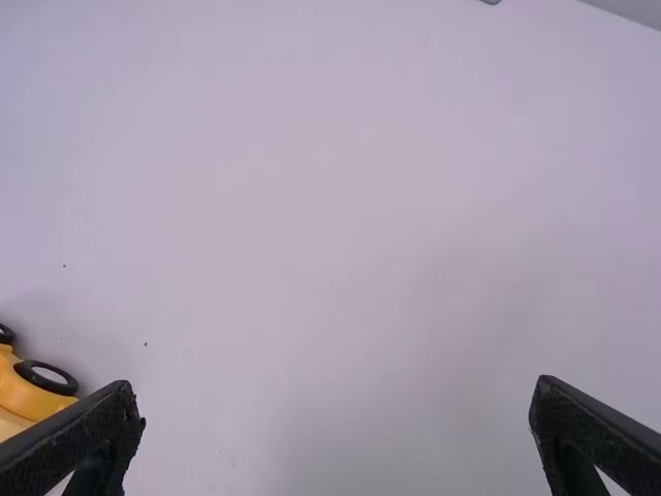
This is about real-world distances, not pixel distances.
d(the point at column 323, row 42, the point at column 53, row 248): 20.7 centimetres
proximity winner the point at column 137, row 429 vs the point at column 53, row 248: The point at column 137, row 429
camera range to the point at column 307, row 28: 27.1 centimetres
